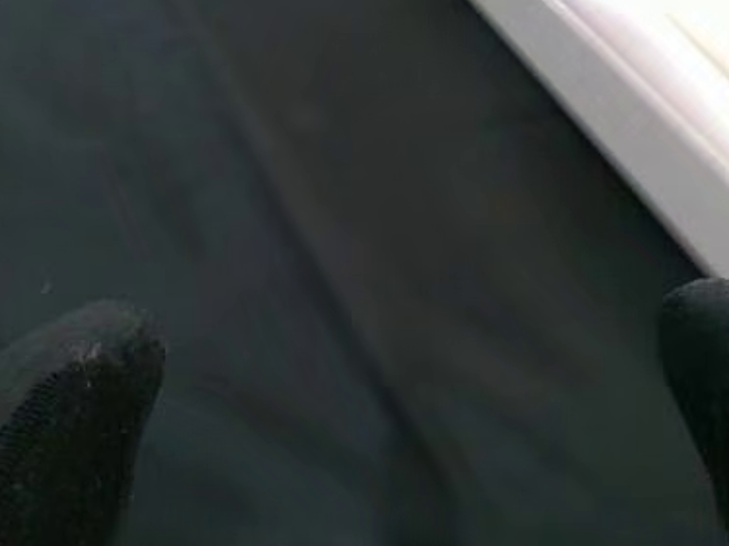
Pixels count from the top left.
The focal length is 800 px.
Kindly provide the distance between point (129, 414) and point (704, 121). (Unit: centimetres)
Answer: around 22.8 centimetres
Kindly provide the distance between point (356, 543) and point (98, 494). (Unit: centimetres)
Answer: around 13.3 centimetres
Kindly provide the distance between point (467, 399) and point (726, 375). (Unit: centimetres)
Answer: around 15.1 centimetres
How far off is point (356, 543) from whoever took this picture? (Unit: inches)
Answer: around 7.9 inches
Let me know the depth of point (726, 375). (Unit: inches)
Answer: around 3.4 inches
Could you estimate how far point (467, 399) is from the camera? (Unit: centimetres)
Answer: around 23.5 centimetres
